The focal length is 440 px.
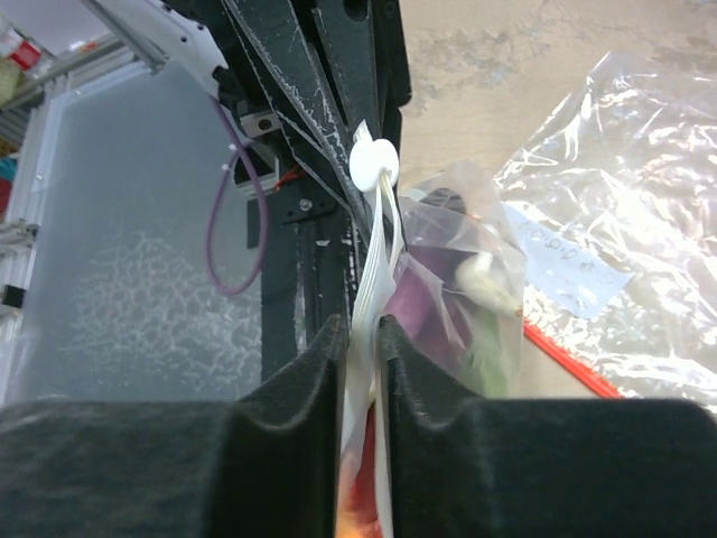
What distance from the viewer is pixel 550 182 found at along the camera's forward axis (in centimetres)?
41.9

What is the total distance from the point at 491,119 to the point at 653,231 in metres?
0.19

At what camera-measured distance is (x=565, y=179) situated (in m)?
0.41

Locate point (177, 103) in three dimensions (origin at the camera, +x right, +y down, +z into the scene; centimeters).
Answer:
(-28.4, -25.8, 65.7)

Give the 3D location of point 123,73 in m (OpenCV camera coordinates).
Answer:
(-0.413, -0.343, 0.740)

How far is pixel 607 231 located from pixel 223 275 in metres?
0.40

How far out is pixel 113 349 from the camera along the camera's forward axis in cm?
53.7

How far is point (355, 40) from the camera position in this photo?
14.1 centimetres

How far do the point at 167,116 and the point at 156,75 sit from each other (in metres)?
0.10

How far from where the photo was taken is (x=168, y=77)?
27.08 inches

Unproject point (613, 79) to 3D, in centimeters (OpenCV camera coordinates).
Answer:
(24.4, -19.3, 42.9)

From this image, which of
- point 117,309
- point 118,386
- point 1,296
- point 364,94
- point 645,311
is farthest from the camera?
point 1,296

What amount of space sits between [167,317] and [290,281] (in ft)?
0.55

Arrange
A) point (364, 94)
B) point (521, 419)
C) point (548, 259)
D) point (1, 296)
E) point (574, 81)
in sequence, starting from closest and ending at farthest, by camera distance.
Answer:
point (521, 419), point (364, 94), point (548, 259), point (574, 81), point (1, 296)

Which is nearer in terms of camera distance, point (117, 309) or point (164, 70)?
point (117, 309)

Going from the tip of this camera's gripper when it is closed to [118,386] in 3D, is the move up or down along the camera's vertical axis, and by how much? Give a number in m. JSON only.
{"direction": "down", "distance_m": 0.116}

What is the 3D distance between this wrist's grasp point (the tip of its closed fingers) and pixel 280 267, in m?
0.35

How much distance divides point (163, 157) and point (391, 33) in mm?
547

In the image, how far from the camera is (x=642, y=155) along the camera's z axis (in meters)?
0.40

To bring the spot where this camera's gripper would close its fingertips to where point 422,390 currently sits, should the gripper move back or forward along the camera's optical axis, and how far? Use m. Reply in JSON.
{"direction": "back", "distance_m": 0.067}

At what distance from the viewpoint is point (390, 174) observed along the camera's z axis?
0.15 m

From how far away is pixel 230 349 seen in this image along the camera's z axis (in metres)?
0.48

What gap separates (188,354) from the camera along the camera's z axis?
1.622 ft

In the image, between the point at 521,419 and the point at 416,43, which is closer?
the point at 521,419

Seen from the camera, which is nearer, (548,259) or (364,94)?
(364,94)

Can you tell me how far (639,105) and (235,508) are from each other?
1.625 ft

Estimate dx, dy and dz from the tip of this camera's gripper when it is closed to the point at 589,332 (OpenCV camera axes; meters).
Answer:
(0.188, 0.032, 0.215)
